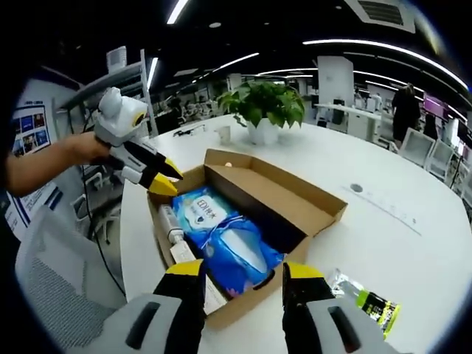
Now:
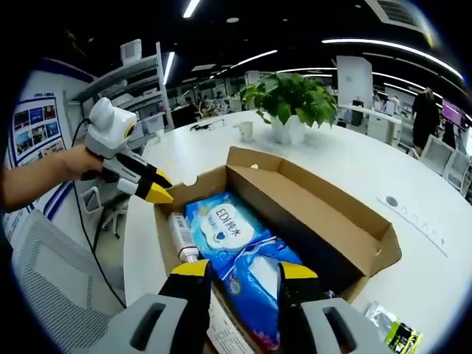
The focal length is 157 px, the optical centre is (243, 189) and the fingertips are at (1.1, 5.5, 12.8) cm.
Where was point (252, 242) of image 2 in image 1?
[224, 220]
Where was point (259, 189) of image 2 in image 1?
[232, 183]
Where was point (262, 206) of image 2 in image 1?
[233, 195]
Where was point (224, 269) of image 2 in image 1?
[202, 241]
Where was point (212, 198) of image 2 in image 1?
[193, 192]
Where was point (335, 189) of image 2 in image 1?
[298, 179]
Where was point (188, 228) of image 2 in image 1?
[175, 215]
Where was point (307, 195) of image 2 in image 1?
[273, 186]
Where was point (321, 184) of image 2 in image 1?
[286, 176]
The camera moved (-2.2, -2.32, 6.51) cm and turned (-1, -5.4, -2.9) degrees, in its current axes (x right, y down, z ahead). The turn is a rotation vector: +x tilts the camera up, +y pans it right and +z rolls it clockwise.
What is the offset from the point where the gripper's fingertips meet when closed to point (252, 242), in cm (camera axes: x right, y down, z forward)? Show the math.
In image 1: (224, 220)
Lens distortion: small
Without the rotation = (224, 220) rotated by (1, 5.4, 2.9) degrees = (237, 216)
Shift in y = 216 - 242 = -26 px
Pixels from centre = 216 - 189 = 27 px
Depth = (focal length * move down - pixels from centre * move ahead) / shift = (157 * (-2.32) - 27 * 6.51) / (-26) = (-364.24 - 175.77) / (-26) = -540.01 / (-26) = 20.8 cm
Right of the camera ~ 1.4 cm
Down from the camera ~ 7.3 cm
From the fingertips = (right, down, depth) - fingertips = (1.4, 7.3, 20.8) - (1.1, 5.5, 12.8) = (0.3, 1.8, 8.0) cm
Would closing now pinch that exact spot? no
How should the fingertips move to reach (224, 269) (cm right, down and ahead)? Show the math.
In image 1: (202, 241)
Lens distortion: too large to triangulate
Depth by eye ~ 17.6 cm
Right of the camera ~ -2.3 cm
Down from the camera ~ 9.9 cm
From the fingertips = (right, down, depth) - fingertips = (-2.3, 9.9, 17.6) - (1.1, 5.5, 12.8) = (-3.4, 4.4, 4.8) cm
Would closing now pinch that exact spot? no
